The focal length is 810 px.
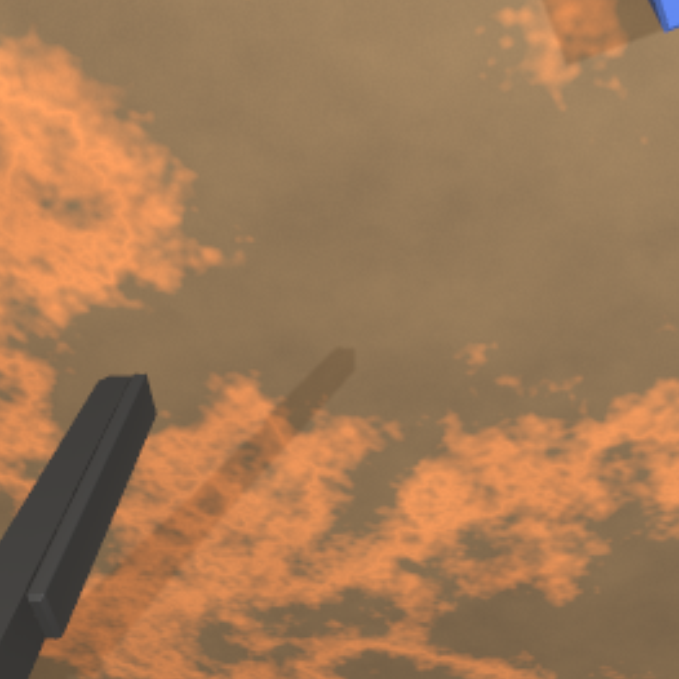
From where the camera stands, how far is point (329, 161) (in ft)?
0.83

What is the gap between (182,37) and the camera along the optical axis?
0.761 feet

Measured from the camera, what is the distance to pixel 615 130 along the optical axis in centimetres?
23.0

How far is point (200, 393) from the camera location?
1.101 ft

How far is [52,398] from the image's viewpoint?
1.146 feet

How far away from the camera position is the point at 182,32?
0.757 feet
